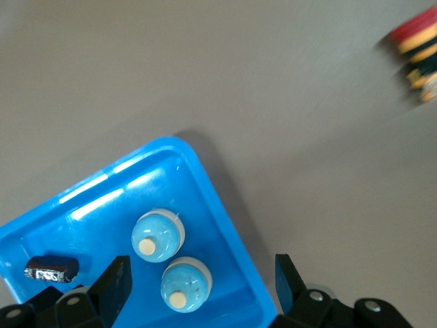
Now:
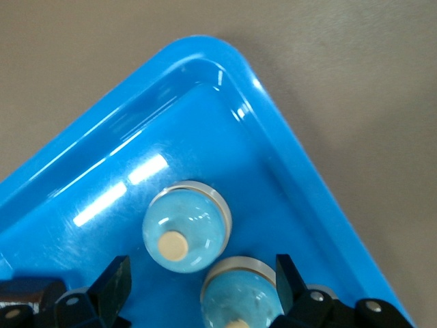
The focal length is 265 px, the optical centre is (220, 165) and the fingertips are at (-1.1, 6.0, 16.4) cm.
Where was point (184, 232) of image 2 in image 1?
[154, 239]
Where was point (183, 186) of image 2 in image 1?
[157, 212]
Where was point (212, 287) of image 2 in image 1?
[168, 272]
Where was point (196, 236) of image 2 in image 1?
[162, 243]
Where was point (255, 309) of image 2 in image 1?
[190, 287]
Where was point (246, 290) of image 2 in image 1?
[187, 276]
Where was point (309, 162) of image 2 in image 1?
[223, 211]
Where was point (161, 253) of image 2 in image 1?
[140, 250]
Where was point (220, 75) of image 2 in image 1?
[182, 158]
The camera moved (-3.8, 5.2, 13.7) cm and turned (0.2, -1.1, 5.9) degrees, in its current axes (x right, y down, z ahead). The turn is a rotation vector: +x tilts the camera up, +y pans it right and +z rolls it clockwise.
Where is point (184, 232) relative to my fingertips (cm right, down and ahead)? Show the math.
In image 1: (154, 239)
Lens distortion: small
With the camera's turn undone = (154, 239) rotated by (-0.2, 1.1, -5.9) degrees = (167, 246)
Shift in x = 167 - 184 = -17 px
Pixels from centre = 167 - 220 = -53 px
Depth = (focal length * move right - pixels from centre * move ahead) / shift = (265 * (-3.8) - (-53) * 13.7) / (-17) = (-1007 - (-726.1)) / (-17) = -280.9 / (-17) = 16.5 cm
Right of the camera = (x - centre x) * depth / focal length = (184 - 220) * 16.5 / 265 = -2.2 cm
Down from the camera = (y - centre y) * depth / focal length = (232 - 165) * 16.5 / 265 = 4.2 cm
From the fingertips = (right, down, depth) - fingertips = (-2.2, 4.2, 16.5) - (-1.1, 6.0, 16.4) = (-1.1, -1.8, 0.1) cm
Between the fingers? maybe
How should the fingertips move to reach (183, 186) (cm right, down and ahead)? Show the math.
In image 1: (157, 212)
Lens distortion: small
With the camera's turn undone = (157, 212) rotated by (-0.2, 1.1, -5.9) degrees = (167, 219)
Shift in y = 219 - 186 = 33 px
Pixels from centre = 219 - 165 = 54 px
Depth = (focal length * move down - pixels from centre * move ahead) / shift = (265 * 5.2 - 54 * 13.7) / 33 = (1378 - 739.8) / 33 = 638.2 / 33 = 19.3 cm
Right of the camera = (x - centre x) * depth / focal length = (183 - 220) * 19.3 / 265 = -2.7 cm
Down from the camera = (y - centre y) * depth / focal length = (186 - 165) * 19.3 / 265 = 1.5 cm
From the fingertips = (right, down, depth) - fingertips = (-2.7, 1.5, 19.3) - (-1.1, 6.0, 16.4) = (-1.6, -4.5, 2.9) cm
Between the fingers? no
